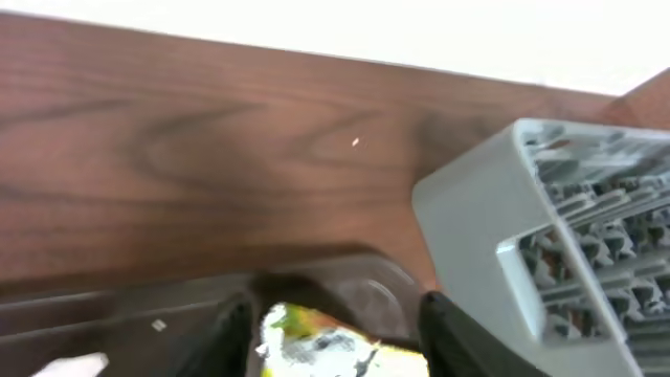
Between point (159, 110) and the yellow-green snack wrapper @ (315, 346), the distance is 18.0 cm.
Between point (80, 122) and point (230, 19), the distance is 12.8 cm.
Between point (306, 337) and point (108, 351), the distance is 9.7 cm.
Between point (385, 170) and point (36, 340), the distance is 23.8 cm.
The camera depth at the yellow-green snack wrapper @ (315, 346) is 19.4 cm.
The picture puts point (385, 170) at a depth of 28.9 cm.
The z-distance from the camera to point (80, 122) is 19.9 cm.
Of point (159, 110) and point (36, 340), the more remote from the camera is point (159, 110).
